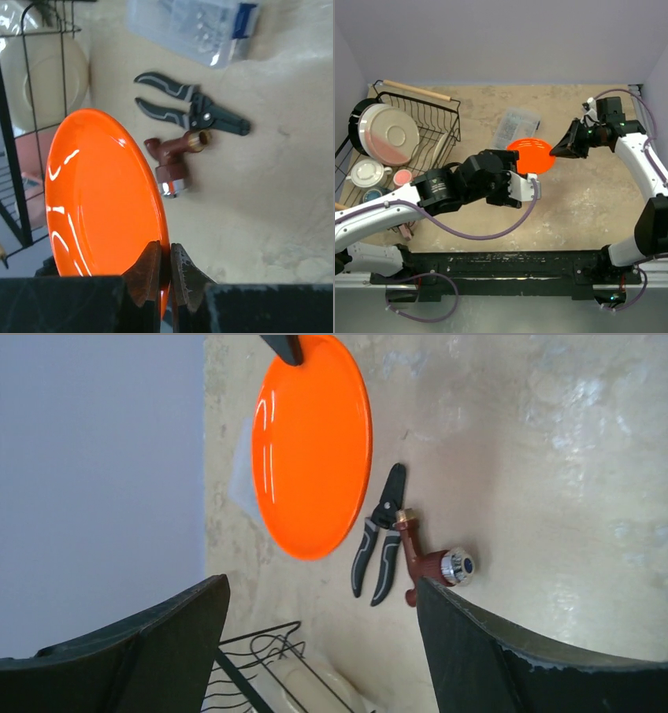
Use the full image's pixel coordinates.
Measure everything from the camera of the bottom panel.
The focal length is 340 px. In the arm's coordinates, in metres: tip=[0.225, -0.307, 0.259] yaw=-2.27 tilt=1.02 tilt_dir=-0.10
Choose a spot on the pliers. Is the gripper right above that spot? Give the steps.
Pliers: at (386, 559)
Going straight down, the gripper lands at: (498, 541)
Gap right in the picture ≈ -0.120 m
Gap up in the picture ≈ -0.030 m
Picture right, in the arm's axes = (cos(yaw), sin(yaw)) = (cos(-2.27), sin(-2.27)) = (-0.644, -0.765)
Picture up, in the arm's axes = (-sin(yaw), cos(yaw)) = (0.765, -0.644)
Move = gap right * picture right + gap up * picture up = -0.120 * (-0.644, -0.765) + (-0.030) * (0.765, -0.644) = (0.054, 0.111) m
Target = tip + move = (0.225, -0.307) + (0.054, 0.111) = (0.279, -0.196) m
Length of the move = sqrt(0.054^2 + 0.111^2) = 0.123 m
Lined up (within 0.02 m)? 0.123 >= 0.02, so no
